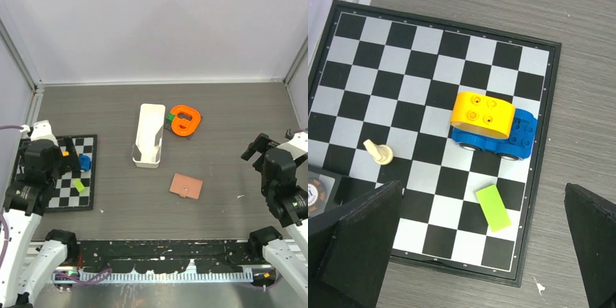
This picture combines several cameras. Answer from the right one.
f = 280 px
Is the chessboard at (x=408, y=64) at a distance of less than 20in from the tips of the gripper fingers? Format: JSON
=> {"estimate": true}
